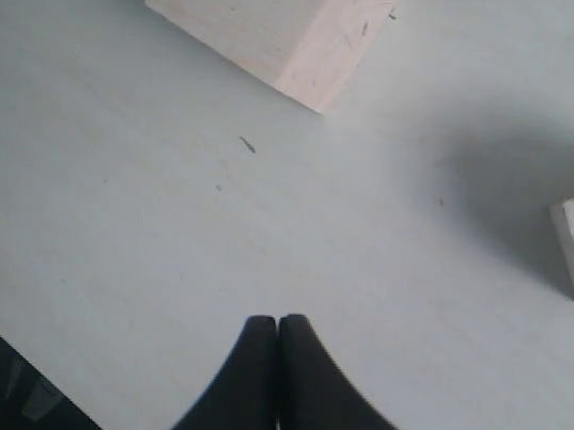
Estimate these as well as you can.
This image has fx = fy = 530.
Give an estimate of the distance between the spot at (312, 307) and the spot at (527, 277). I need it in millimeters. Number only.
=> 114
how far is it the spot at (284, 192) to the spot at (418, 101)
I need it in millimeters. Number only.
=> 90
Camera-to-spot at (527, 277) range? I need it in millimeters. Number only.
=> 266
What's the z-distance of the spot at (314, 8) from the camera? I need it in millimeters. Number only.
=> 219
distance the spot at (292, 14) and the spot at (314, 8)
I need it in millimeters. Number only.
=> 10
